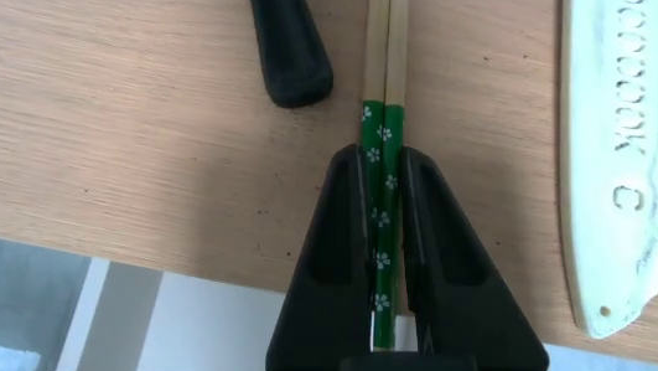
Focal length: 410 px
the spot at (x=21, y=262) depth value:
94.4 cm.
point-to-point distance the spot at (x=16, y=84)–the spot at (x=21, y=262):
99.9 cm.
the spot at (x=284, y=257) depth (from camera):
13.8 cm.
